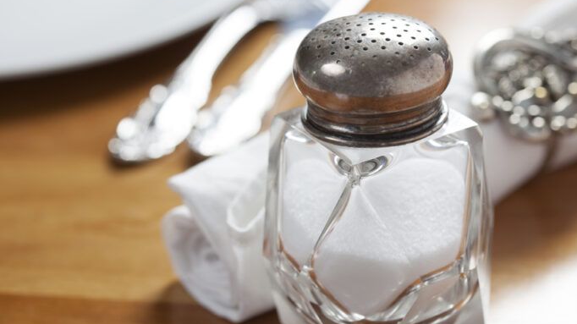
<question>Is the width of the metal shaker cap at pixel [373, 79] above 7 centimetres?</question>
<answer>Nope.</answer>
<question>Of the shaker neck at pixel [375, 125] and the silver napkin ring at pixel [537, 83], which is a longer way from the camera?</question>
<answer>The silver napkin ring.</answer>
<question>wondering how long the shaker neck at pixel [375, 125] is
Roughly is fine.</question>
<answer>About 3 centimetres.</answer>
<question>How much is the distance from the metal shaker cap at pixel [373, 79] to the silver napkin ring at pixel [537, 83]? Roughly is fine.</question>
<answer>About 10 centimetres.</answer>
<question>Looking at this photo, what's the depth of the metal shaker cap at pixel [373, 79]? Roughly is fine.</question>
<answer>About 31 centimetres.</answer>
